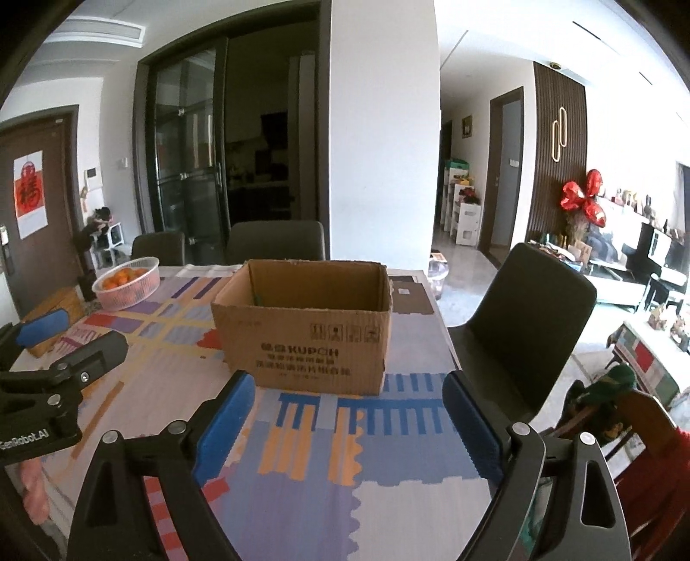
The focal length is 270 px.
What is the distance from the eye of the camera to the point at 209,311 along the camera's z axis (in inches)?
22.39

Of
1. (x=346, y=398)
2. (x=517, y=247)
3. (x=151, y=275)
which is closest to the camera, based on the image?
(x=346, y=398)

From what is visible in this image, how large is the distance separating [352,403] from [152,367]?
378 millimetres

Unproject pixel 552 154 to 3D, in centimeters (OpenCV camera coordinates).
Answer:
(182.1, -128.1, 159.7)

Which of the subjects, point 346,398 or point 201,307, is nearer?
point 346,398

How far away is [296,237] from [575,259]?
7.897 feet

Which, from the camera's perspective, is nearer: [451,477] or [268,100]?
[451,477]

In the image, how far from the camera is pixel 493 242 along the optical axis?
325.7 centimetres

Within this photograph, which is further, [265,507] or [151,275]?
[151,275]

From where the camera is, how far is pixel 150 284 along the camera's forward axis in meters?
0.627

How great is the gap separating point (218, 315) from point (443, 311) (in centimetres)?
186.3

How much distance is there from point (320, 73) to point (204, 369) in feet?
4.863

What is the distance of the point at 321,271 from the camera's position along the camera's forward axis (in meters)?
0.429

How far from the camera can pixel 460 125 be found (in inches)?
137.09

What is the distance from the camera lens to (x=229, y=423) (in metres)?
0.082

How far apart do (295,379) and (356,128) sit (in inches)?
52.01

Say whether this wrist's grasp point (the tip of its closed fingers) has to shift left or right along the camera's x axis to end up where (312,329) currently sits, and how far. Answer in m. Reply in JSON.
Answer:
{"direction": "left", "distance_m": 0.045}

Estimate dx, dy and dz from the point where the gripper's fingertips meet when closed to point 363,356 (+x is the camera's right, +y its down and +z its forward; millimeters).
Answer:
(17, 38, 199)

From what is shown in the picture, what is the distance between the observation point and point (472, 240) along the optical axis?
3.344 m

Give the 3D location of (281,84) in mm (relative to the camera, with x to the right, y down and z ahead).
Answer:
(-462, -1466, 1355)

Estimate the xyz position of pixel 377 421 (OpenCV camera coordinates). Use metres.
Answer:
(0.039, 0.168, 0.330)

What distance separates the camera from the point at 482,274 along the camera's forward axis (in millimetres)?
2572

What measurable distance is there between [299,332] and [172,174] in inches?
77.52

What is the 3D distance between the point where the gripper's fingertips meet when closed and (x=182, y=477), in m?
0.094

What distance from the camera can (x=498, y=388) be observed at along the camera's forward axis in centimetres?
63.6

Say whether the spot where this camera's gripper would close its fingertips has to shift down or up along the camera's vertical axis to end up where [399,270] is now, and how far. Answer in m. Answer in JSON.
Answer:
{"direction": "up", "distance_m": 0.115}

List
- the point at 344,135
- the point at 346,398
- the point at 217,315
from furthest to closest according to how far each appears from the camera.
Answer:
the point at 344,135, the point at 346,398, the point at 217,315
